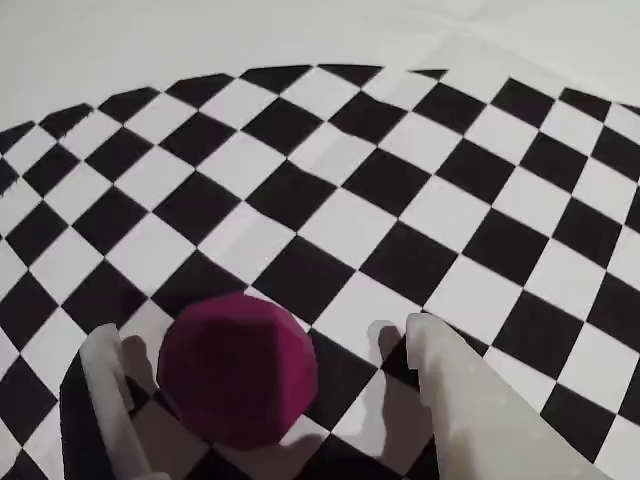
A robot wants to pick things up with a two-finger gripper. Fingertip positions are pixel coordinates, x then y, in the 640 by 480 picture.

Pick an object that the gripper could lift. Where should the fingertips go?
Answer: [[144, 441], [355, 332]]

